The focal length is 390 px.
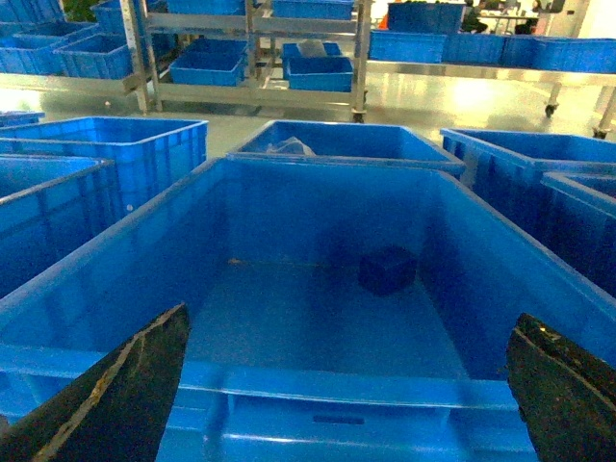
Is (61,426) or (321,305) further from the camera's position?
(321,305)

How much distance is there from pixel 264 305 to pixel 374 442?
34.1 centimetres

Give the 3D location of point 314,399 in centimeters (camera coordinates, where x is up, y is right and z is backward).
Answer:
(-6.2, -0.1, -14.8)

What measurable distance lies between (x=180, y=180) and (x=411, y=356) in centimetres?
31.5

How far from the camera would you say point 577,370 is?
76 millimetres

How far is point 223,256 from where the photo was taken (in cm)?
56.2

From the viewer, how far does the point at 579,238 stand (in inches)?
18.19

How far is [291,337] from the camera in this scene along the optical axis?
1.446 feet

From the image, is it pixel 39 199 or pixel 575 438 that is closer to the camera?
pixel 575 438

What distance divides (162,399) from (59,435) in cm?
2.9

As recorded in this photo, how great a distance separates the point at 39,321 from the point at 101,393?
0.168 metres

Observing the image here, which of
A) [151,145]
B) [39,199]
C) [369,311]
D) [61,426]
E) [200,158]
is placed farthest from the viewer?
[200,158]

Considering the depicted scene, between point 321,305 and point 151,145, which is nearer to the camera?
point 321,305

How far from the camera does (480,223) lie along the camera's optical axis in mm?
376

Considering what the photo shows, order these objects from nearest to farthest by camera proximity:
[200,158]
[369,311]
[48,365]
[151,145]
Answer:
[48,365] < [369,311] < [151,145] < [200,158]

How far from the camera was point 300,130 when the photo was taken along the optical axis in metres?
0.973

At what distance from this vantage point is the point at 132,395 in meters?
0.078

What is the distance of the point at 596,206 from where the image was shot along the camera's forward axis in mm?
422

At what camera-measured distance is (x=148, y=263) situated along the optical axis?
324mm

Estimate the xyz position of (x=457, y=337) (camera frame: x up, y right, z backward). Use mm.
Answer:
(-107, 152, -416)

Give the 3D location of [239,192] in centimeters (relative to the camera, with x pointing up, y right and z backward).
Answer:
(6.6, -11.1, -55.4)

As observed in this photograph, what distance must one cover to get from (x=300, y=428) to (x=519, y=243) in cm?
23.4

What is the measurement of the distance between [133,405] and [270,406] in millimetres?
90
